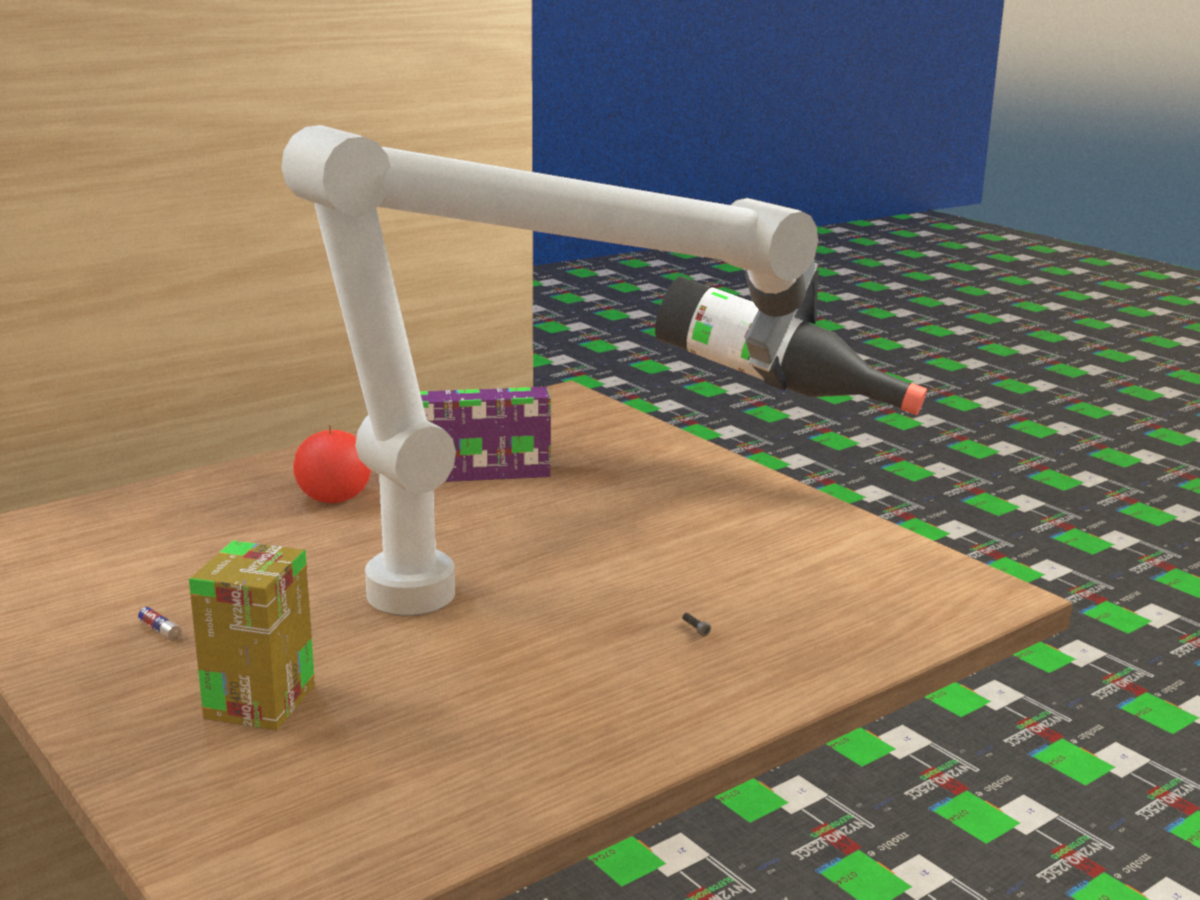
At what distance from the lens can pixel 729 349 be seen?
1553mm

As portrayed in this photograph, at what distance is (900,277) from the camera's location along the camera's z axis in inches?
205.47

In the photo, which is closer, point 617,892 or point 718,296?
point 718,296

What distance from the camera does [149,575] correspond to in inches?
53.18

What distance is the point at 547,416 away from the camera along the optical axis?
1.561 m

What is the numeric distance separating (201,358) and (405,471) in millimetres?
560

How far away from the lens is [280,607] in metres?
1.089

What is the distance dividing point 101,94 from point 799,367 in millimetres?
803

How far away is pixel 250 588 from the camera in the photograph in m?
1.063

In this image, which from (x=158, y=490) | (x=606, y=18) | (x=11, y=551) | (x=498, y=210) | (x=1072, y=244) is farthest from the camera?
(x=1072, y=244)

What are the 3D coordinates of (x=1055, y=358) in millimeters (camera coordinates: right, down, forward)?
(1393, -280, 4333)

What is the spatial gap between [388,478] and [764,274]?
384 millimetres

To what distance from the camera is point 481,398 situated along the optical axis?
1546mm

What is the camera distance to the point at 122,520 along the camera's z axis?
4.810ft

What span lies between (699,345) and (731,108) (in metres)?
4.195

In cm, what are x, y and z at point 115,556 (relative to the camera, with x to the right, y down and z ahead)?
(-47.5, 10.4, 138.8)

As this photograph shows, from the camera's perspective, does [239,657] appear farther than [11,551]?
No
